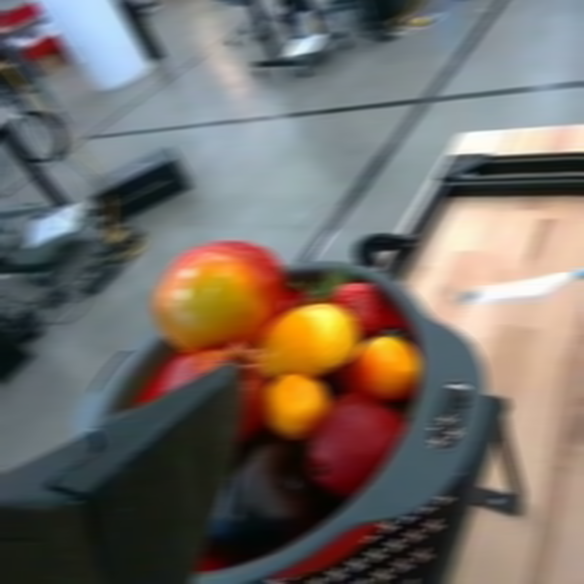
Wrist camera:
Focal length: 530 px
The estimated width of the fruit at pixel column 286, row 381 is 2.9 centimetres.
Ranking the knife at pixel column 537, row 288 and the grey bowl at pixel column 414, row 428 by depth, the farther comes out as the knife.
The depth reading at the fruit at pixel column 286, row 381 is 25.3 centimetres.
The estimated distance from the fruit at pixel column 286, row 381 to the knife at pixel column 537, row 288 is 38.6 centimetres.
